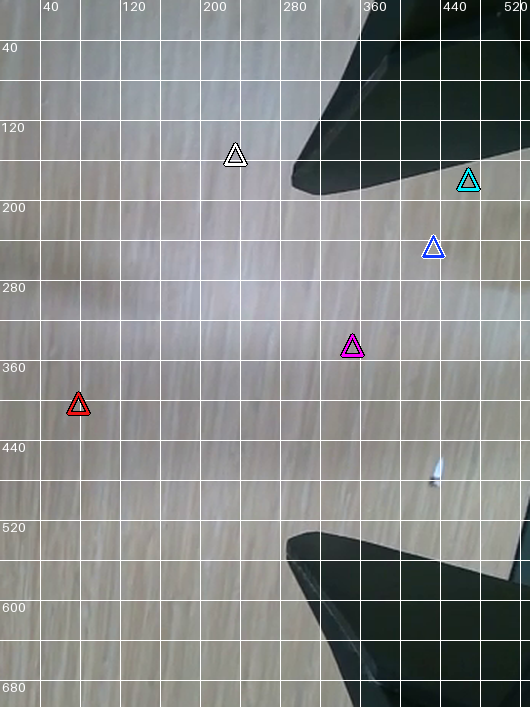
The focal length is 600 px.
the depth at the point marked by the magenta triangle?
0.39 m
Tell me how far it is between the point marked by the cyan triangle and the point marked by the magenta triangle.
0.13 m
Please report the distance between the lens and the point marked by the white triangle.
0.34 m
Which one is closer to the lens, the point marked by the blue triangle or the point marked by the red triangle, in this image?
the point marked by the red triangle
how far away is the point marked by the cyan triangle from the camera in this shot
0.40 m
